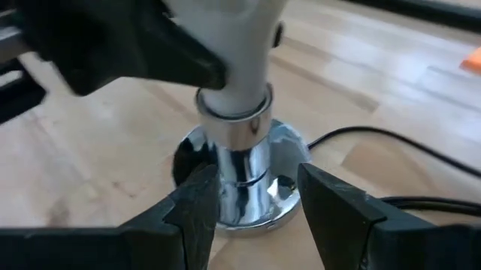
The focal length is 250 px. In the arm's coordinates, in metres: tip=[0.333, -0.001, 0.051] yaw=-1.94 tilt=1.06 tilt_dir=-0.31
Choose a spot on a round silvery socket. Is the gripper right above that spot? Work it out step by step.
Round silvery socket: pixel (240, 176)
Where the gripper would land: (266, 222)
Offset right in the image ≈ -0.014 m
Offset up in the image ≈ 0.019 m
Image right, in the arm's axes = (cos(yaw), sin(yaw)) = (cos(-1.94), sin(-1.94)) = (-0.361, -0.933)
Image up, in the arm's axes = (-sin(yaw), cos(yaw)) = (0.933, -0.361)
Move = offset right * image right + offset up * image up = -0.014 * (-0.361, -0.933) + 0.019 * (0.933, -0.361) = (0.023, 0.006) m
Target = tip + move = (0.333, -0.001) + (0.023, 0.006) = (0.356, 0.005) m
Length of the move = sqrt(0.023^2 + 0.006^2) = 0.024 m
Lined up (within 0.02 m)? 0.024 >= 0.02, so no
